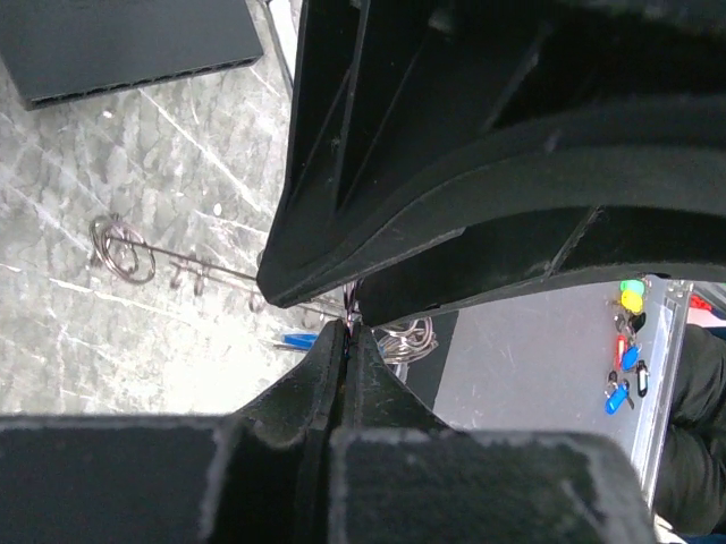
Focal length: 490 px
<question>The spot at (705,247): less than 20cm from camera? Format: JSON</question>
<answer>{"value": true}</answer>
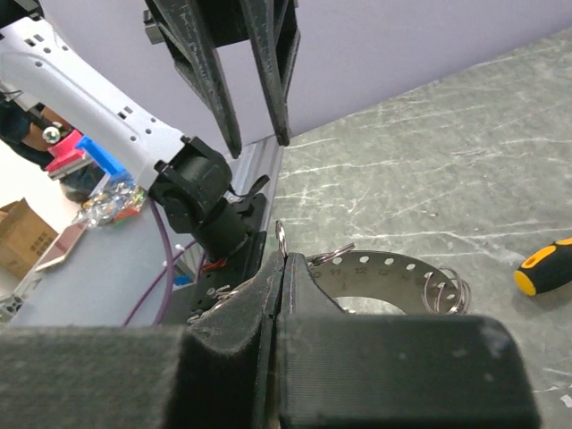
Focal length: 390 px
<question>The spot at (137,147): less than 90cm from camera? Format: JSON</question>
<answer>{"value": true}</answer>
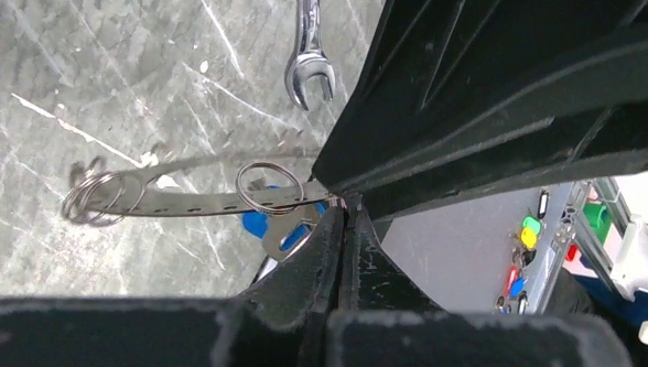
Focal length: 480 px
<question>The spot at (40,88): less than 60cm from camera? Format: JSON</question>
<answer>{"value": true}</answer>
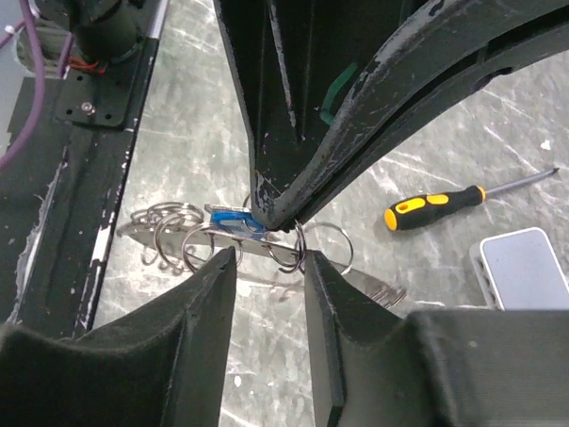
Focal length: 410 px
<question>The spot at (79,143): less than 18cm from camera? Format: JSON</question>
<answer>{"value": false}</answer>
